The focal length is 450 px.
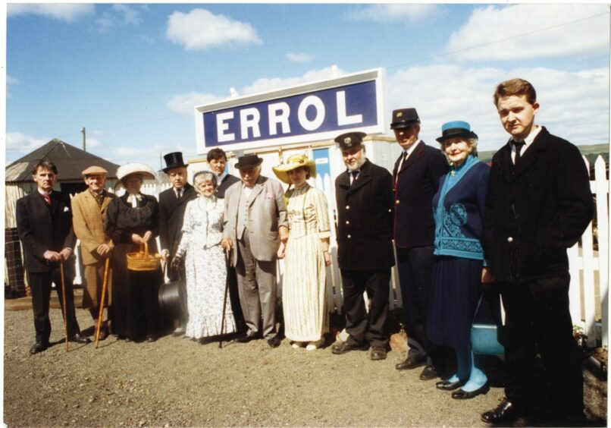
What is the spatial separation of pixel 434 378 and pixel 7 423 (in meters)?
3.38

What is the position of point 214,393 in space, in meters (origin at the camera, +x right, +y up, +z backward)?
(-0.73, -1.45, -3.65)

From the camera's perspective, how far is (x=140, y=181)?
526 cm

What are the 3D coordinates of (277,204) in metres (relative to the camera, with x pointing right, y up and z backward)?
(-0.30, 0.10, -4.73)

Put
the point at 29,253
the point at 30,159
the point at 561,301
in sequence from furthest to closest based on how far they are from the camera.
1. the point at 30,159
2. the point at 29,253
3. the point at 561,301

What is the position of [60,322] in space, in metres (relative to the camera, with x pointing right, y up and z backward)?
(-3.37, -1.49, -6.20)

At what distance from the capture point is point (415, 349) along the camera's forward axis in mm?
3902

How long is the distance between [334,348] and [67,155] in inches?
516

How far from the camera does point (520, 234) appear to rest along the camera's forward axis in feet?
8.69

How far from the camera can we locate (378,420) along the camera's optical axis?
305cm

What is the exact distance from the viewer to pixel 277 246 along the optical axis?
4.69m

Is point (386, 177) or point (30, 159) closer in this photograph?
point (386, 177)

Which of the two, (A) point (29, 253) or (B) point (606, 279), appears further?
(A) point (29, 253)

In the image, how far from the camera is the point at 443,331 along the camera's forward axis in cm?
322

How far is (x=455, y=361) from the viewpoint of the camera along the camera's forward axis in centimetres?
396

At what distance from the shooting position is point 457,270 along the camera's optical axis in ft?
10.3

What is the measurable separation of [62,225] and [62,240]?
7.2 inches

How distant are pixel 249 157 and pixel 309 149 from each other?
106cm

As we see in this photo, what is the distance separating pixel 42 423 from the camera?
3.45 m

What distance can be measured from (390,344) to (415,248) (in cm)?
126

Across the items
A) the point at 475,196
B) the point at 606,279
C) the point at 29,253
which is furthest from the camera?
the point at 29,253

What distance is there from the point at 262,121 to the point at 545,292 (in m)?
3.67
